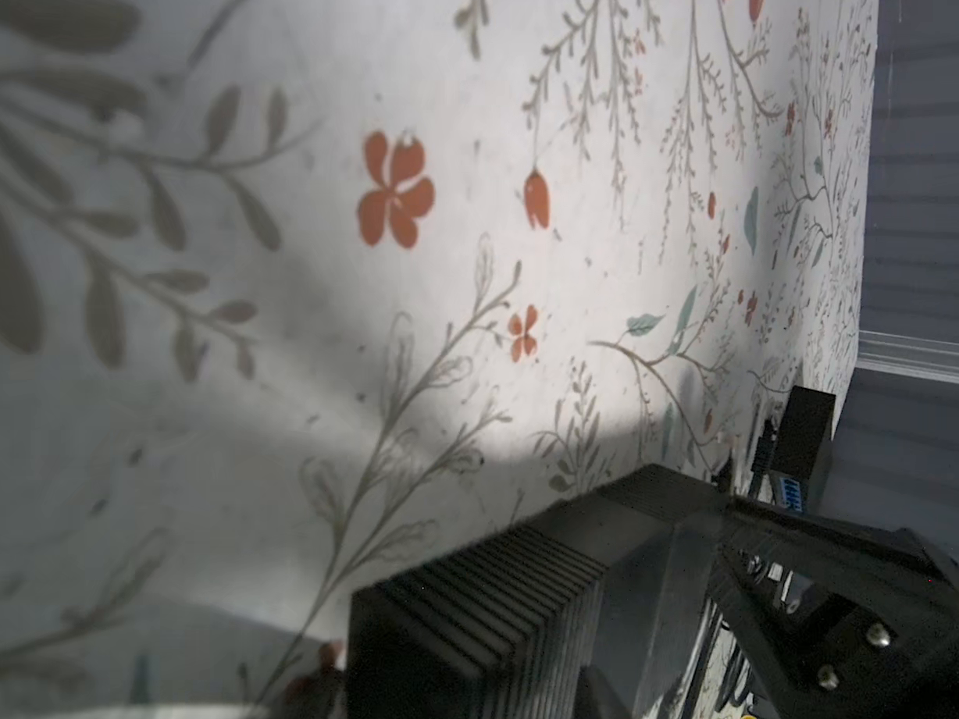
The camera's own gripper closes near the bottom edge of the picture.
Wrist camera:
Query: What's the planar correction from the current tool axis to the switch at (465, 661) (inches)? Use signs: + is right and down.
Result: (0.1, -0.5)
